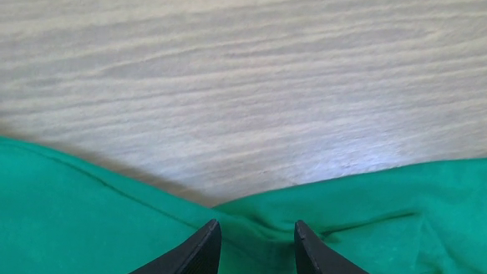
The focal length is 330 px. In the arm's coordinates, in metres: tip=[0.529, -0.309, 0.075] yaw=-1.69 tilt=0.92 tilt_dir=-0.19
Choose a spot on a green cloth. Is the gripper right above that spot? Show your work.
Green cloth: at (454, 220)
Spot straight below the gripper: (251, 222)
Gap right in the image ≈ 0.123 m
Gap up in the image ≈ 0.001 m
Image right, in the arm's axes = (cos(yaw), sin(yaw)) = (cos(-1.69), sin(-1.69)) = (-0.119, -0.993)
Image up, in the arm's axes = (-sin(yaw), cos(yaw)) = (0.993, -0.119)
Move = gap right * image right + gap up * image up = 0.123 * (-0.119, -0.993) + 0.001 * (0.993, -0.119) = (-0.014, -0.122) m
New position = tip + move = (0.529, -0.309) + (-0.014, -0.122) = (0.515, -0.431) m
Distance to move = sqrt((-0.014)^2 + (-0.122)^2) = 0.123 m
Lined up (within 0.02 m)? 0.123 >= 0.02, so no
